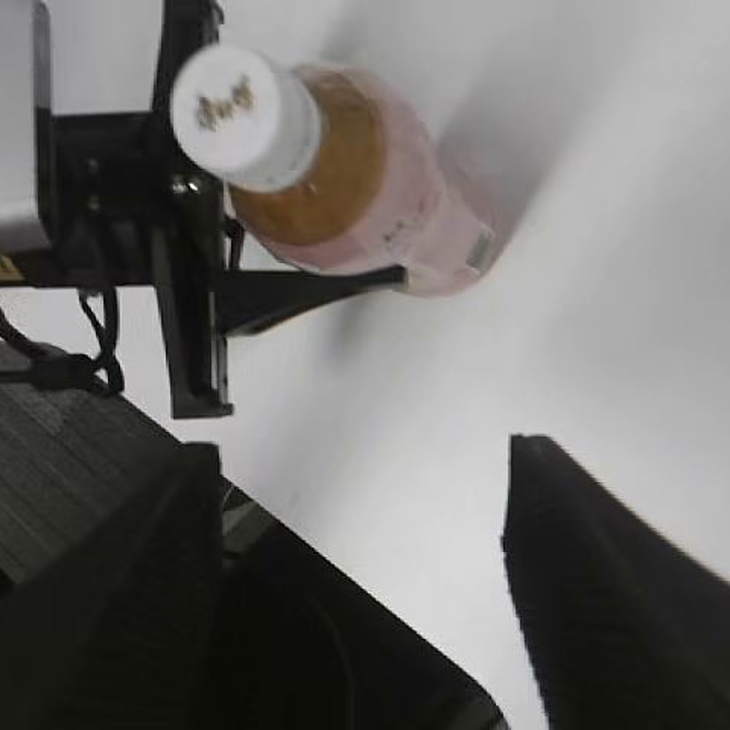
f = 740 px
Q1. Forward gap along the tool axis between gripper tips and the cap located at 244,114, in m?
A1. 0.084 m

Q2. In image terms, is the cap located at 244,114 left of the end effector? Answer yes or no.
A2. Yes

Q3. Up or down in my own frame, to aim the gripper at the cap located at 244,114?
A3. Up

